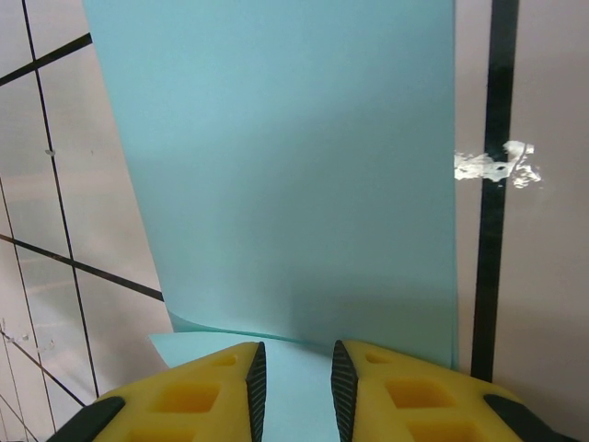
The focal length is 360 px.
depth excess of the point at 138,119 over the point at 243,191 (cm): 2.5
